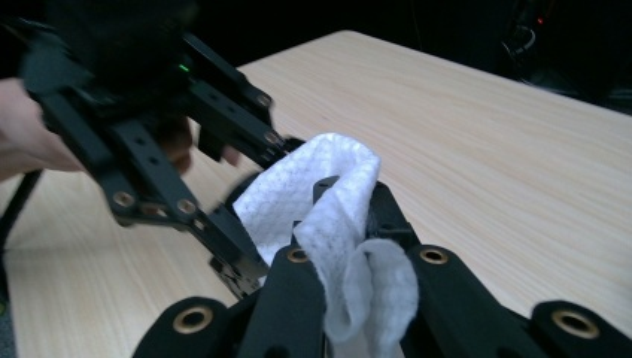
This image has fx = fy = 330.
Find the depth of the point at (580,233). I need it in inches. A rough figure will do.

Roughly 10 inches.

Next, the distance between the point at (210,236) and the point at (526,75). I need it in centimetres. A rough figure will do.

My estimate is 201 centimetres.

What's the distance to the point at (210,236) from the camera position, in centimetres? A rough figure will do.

14 centimetres.

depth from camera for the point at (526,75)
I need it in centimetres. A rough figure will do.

The depth is 168 centimetres.

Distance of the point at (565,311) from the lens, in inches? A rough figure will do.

Depth: 2 inches.

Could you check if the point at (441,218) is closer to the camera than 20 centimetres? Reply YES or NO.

NO

